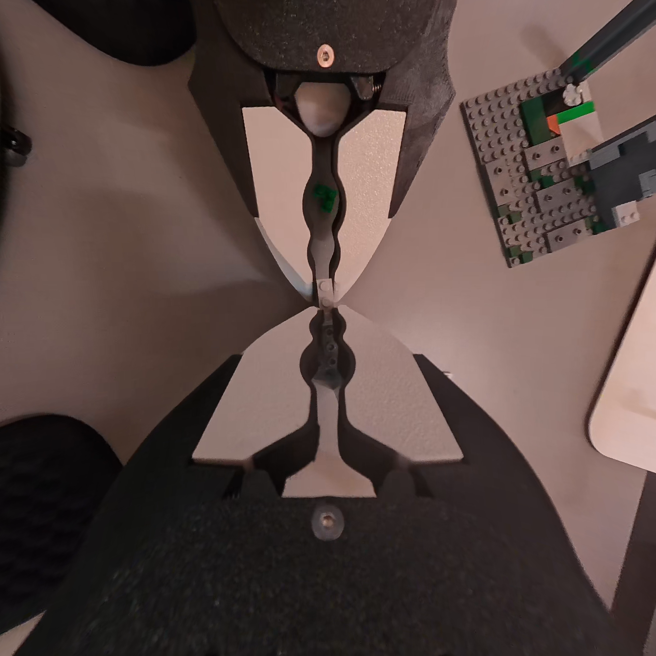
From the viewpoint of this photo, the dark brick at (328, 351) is 0.15 m away.
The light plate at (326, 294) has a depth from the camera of 0.14 m.
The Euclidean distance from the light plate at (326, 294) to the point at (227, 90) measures 0.09 m.
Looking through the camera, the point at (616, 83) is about 0.22 m away.
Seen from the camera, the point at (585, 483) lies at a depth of 0.24 m.
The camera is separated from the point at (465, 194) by 0.21 m.
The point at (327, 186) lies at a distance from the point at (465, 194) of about 0.11 m.
